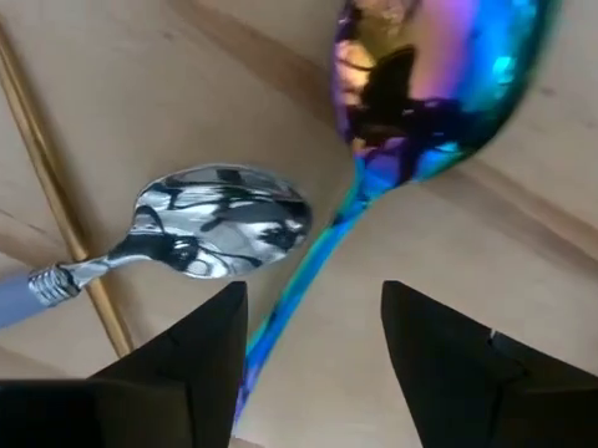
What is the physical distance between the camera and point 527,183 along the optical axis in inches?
4.49

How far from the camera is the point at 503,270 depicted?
5.08 inches

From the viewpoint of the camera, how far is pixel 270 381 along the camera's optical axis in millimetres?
152

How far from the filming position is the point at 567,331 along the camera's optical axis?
143 mm

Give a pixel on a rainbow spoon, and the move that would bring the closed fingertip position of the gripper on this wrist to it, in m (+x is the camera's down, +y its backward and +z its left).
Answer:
[435,75], offset (-0.051, 0.022, -0.024)

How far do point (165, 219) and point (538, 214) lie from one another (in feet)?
0.346

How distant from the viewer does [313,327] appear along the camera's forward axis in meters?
0.139

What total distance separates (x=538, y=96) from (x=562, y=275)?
0.200ft

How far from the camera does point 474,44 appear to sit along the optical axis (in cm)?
8.5

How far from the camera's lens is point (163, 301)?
130mm

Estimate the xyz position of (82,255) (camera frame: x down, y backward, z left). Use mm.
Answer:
(10, -118, 66)

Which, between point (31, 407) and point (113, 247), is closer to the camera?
point (31, 407)

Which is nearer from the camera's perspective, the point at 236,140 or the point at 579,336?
the point at 236,140

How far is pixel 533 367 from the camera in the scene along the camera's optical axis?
6.3 cm

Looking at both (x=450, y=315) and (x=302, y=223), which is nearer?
(x=450, y=315)

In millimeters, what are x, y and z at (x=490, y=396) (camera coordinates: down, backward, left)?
(27, -63, -29)

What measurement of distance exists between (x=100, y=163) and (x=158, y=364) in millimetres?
68

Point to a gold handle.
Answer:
(50, 187)
